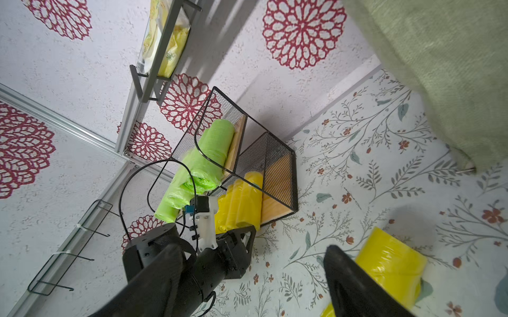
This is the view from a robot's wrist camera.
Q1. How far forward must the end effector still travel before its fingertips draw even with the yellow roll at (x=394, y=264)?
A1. 48 millimeters

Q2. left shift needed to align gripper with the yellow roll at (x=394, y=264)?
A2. no

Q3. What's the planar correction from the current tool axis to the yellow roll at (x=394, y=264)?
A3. 137 millimeters to the right, 78 millimeters down

